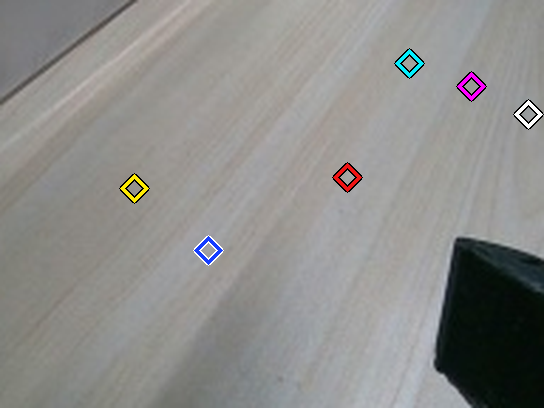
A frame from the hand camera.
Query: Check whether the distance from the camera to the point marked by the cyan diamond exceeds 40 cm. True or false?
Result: False
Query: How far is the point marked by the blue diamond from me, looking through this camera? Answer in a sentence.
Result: Its depth is about 16.0 cm.
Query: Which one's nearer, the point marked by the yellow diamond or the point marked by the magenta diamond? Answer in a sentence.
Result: It's the point marked by the yellow diamond.
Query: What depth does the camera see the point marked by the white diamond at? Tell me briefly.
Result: 23.7 cm from the camera.
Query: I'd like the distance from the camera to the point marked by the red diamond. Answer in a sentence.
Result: It's 19.1 cm away.
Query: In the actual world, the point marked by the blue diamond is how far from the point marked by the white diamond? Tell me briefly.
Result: Straight line: 13.7 cm.
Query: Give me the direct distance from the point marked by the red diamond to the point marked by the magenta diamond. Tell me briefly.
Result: Close to 7.3 cm.
